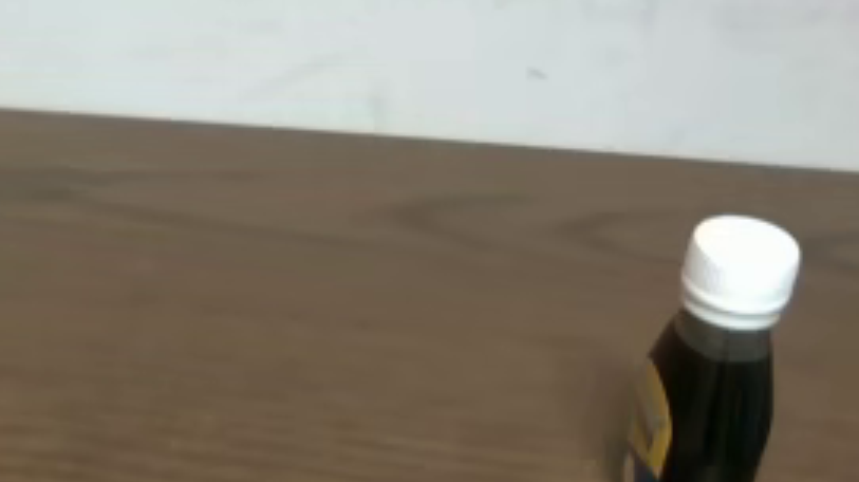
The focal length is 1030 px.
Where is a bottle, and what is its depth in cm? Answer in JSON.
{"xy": [702, 410], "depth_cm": 29.0}
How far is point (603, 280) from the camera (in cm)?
47.9
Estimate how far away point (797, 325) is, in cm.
45.4
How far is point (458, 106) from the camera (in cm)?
57.3
